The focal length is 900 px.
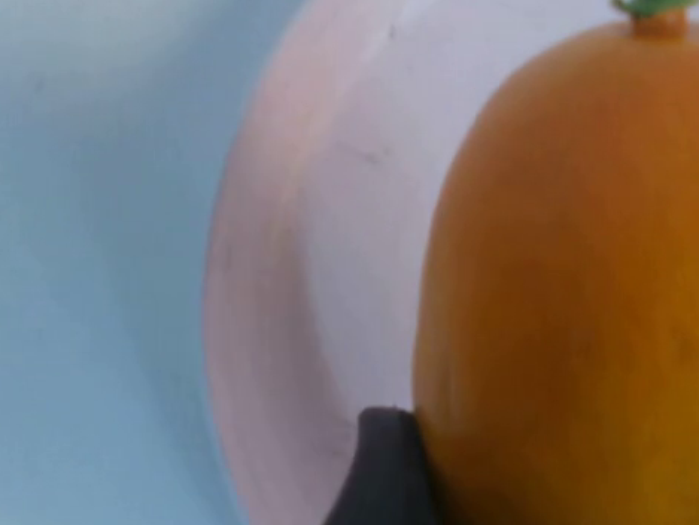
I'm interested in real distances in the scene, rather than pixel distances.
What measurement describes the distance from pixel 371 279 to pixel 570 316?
0.370 ft

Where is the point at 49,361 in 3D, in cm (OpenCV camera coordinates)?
(-6.8, 2.2, 20.3)

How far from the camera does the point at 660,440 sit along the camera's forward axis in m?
0.077

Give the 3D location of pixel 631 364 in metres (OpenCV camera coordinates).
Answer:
(0.024, 0.009, 0.079)

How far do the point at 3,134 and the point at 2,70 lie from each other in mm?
14

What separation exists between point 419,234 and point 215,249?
0.045 m

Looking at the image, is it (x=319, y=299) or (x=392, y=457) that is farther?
(x=319, y=299)

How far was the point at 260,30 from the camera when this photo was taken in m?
0.200

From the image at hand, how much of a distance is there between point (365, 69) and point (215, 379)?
7.5cm

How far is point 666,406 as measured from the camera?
77 millimetres

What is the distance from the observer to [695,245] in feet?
0.263

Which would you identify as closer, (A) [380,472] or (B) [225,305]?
(A) [380,472]

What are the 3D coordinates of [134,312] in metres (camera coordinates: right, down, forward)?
(-0.048, 0.011, 0.202)

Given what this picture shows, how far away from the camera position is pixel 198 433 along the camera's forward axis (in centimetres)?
20.1

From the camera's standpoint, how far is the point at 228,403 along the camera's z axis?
0.200 m

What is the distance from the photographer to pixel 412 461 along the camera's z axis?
3.63 inches

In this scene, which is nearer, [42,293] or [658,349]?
[658,349]

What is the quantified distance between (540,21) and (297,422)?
10.0cm

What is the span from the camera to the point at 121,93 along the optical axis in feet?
0.665

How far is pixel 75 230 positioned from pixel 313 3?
72 millimetres

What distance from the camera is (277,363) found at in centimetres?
19.8
